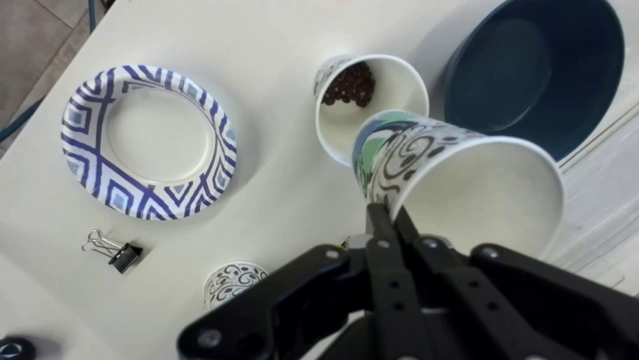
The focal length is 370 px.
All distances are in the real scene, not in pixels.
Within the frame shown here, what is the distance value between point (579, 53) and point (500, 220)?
285 mm

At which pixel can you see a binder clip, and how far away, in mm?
(124, 258), 408 mm

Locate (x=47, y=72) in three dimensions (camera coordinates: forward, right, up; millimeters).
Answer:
(1085, -813, 326)

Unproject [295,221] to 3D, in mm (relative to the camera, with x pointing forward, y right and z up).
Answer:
(440, -32, -47)

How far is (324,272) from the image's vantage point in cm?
11.1

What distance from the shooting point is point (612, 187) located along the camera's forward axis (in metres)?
0.432

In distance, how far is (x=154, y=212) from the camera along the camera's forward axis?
0.364m

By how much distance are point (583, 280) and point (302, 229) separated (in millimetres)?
356

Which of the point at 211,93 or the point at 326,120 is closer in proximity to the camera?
the point at 211,93

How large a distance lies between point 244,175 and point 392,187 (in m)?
0.267

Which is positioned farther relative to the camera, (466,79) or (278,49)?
(466,79)

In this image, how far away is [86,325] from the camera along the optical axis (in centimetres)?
45.6

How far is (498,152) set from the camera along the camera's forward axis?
7.13 inches

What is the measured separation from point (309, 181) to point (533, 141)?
252mm

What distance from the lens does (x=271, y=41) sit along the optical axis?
345 mm

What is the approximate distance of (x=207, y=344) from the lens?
0.273ft

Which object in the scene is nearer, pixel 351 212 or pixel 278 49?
pixel 278 49

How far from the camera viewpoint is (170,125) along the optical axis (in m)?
0.361
